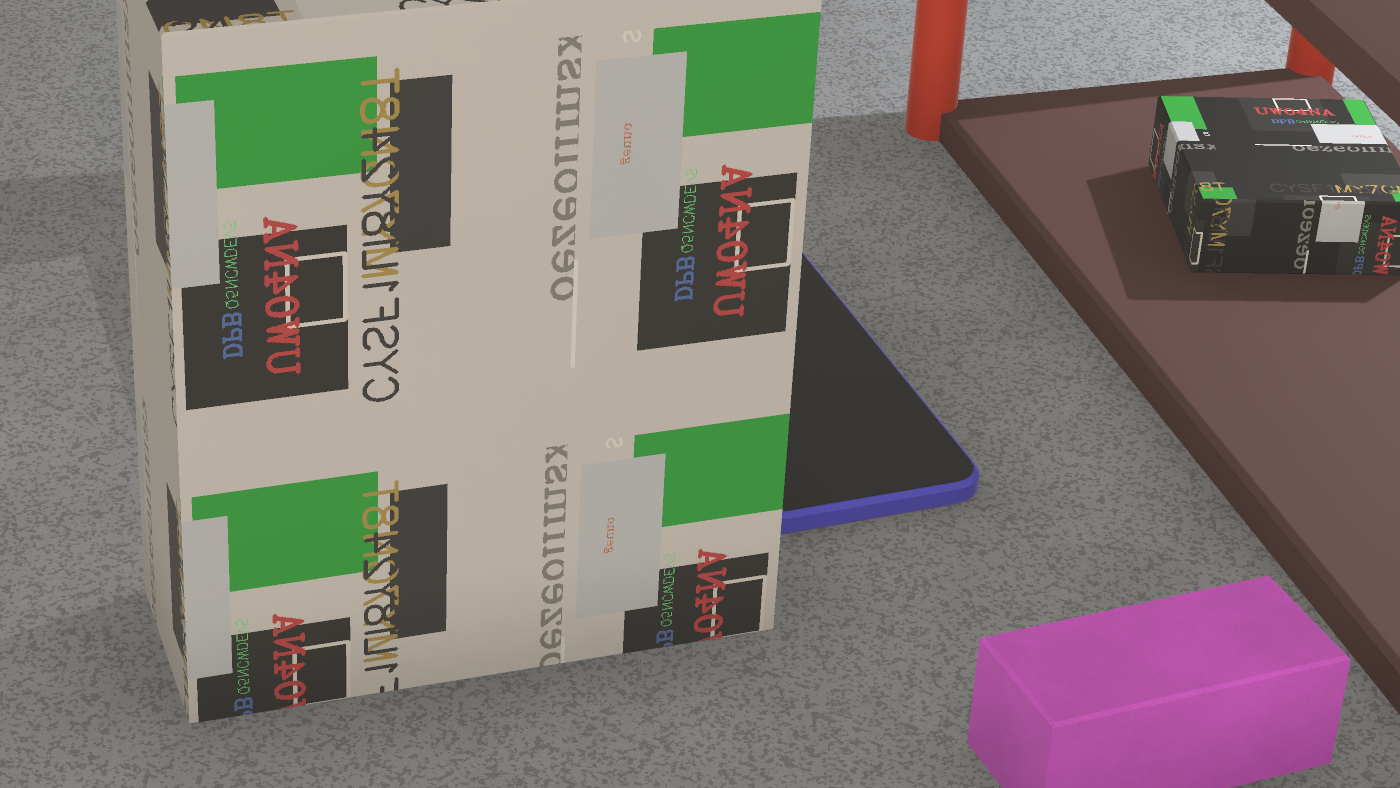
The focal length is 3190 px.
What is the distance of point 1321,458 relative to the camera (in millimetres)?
983

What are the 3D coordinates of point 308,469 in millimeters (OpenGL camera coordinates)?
(-102, -20, -829)

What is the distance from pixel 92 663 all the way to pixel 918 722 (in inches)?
8.99

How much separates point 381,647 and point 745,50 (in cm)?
19.4

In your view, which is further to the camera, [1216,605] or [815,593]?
[815,593]

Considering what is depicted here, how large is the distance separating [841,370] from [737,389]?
0.161m

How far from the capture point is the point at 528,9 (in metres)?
0.781

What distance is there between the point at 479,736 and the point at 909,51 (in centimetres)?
46.6

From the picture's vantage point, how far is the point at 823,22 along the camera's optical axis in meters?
1.262

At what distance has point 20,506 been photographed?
944mm

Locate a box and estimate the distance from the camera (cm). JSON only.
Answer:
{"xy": [1277, 185], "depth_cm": 107.6}

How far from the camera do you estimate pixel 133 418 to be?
0.989 meters

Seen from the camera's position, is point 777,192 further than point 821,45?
No

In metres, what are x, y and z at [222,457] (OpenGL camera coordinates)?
(-0.123, -0.016, -0.819)

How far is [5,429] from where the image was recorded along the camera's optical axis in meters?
0.980

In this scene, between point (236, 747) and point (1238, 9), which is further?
point (1238, 9)

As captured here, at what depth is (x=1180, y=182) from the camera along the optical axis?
1095mm

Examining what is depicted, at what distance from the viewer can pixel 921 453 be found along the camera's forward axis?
0.979 m
